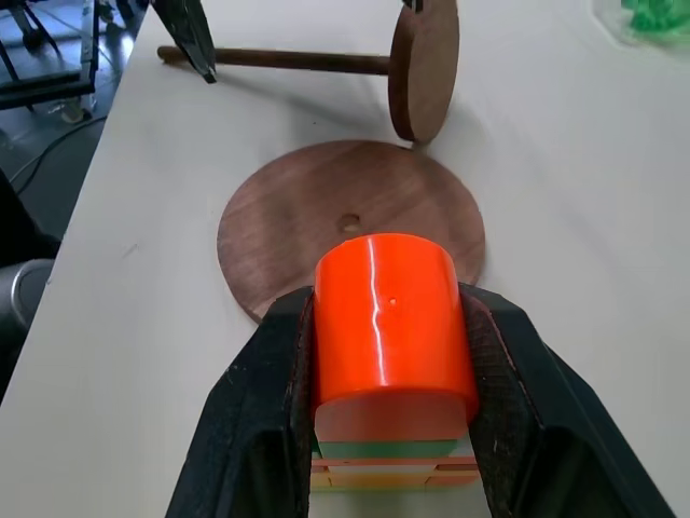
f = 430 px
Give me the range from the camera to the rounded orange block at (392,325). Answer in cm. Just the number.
7.7
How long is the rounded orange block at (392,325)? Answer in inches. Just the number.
2.0
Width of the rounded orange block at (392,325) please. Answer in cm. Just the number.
2.9
